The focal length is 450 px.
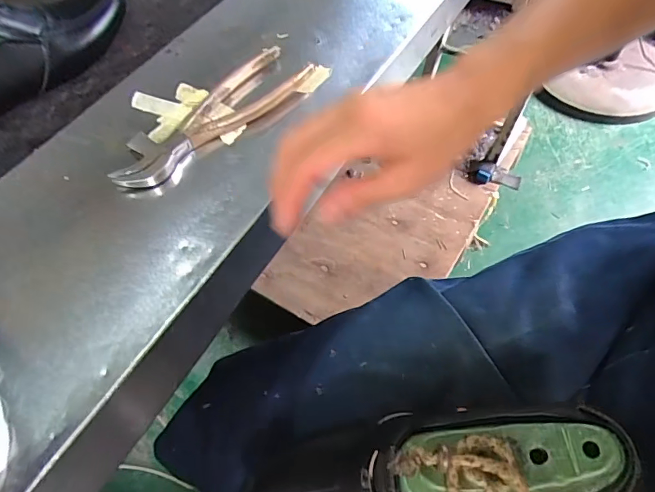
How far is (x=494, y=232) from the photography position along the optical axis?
1.16 meters

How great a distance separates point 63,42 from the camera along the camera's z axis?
52.7 cm

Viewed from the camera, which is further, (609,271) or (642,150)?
(642,150)

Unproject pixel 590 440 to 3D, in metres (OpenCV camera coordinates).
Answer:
(0.132, 0.098, 0.226)

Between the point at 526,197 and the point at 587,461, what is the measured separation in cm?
110.9

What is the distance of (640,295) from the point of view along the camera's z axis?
356mm

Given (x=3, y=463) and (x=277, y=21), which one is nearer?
(x=3, y=463)

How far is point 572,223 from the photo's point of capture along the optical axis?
47.01 inches

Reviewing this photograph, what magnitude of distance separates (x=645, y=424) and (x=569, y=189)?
1.07m

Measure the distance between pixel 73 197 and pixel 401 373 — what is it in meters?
0.31

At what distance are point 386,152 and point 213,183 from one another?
0.16m

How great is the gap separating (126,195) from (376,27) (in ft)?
1.00

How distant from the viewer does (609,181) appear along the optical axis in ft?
4.14

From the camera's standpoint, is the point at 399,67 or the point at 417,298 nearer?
the point at 417,298

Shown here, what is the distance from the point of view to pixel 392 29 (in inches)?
18.43

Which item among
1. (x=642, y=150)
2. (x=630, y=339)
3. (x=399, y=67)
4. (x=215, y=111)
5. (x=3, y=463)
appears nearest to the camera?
(x=3, y=463)

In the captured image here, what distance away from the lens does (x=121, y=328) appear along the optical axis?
0.982 ft

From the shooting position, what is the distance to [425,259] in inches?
39.67

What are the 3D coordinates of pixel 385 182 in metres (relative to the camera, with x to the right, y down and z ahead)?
(0.039, -0.042, 0.297)

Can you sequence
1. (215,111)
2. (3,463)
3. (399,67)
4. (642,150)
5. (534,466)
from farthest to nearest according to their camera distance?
(642,150) > (399,67) > (215,111) > (3,463) > (534,466)

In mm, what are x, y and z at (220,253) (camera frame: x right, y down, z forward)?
(-79, 6, 330)

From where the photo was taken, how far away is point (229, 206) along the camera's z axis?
354mm

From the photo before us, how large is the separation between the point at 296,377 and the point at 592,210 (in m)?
1.10
